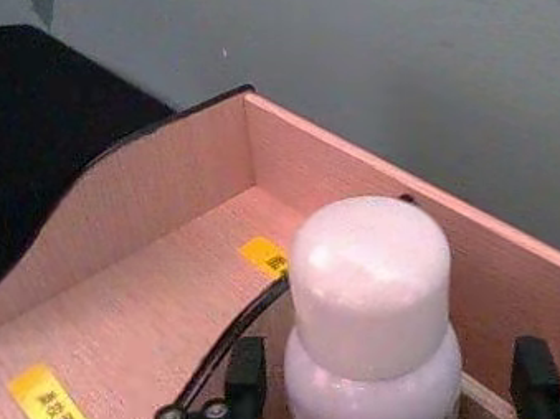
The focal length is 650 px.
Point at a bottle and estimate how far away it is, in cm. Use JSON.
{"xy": [372, 367], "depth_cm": 13.8}
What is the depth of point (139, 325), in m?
0.26
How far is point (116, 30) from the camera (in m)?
0.61
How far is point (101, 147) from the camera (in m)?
0.54
